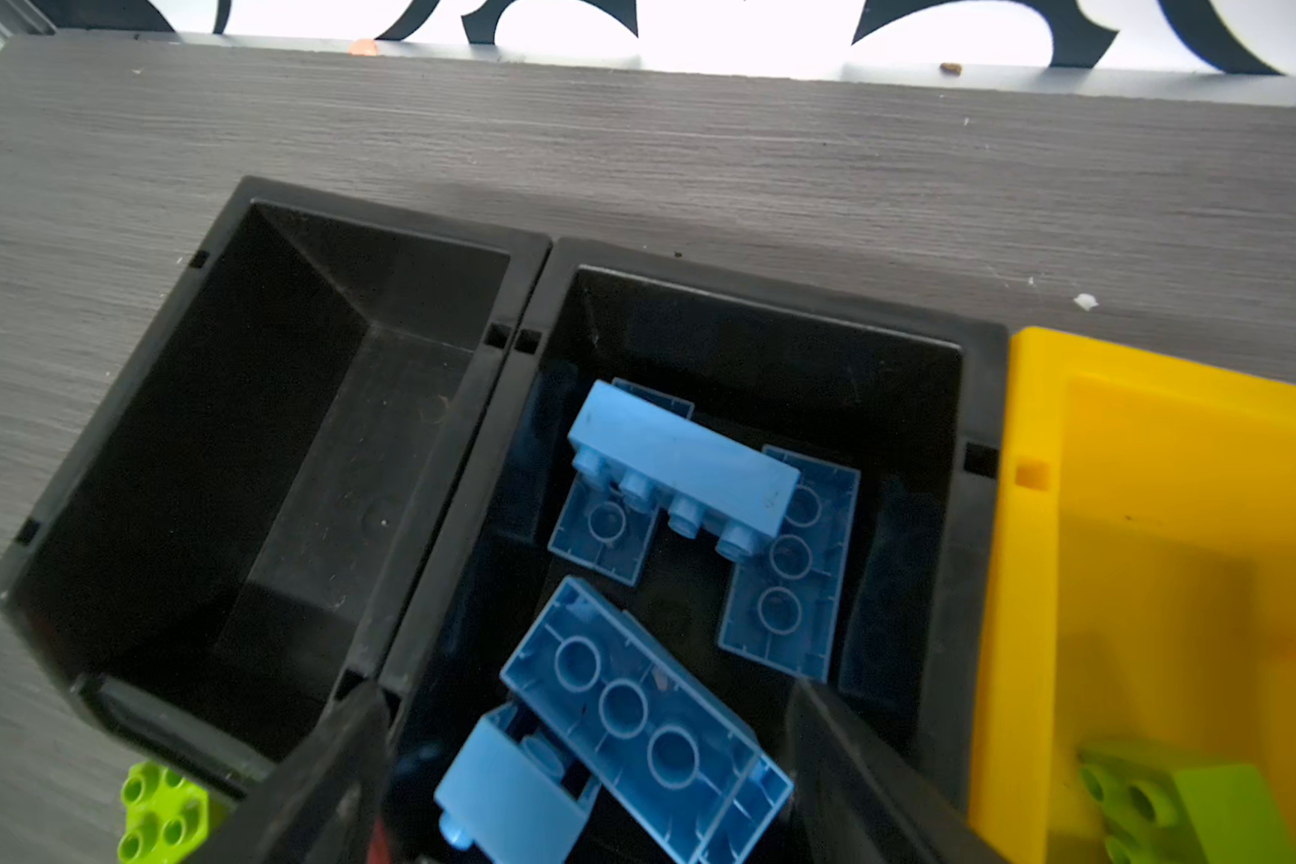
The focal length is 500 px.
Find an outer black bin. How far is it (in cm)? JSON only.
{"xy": [206, 575], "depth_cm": 19.1}
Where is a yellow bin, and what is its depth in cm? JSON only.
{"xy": [1165, 622], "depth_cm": 15.8}
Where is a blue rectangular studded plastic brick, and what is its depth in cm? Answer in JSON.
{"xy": [780, 609], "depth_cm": 15.7}
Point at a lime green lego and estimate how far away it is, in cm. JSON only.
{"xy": [1189, 809], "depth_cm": 12.1}
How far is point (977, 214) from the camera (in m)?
0.23
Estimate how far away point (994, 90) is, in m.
0.25
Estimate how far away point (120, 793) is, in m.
0.19
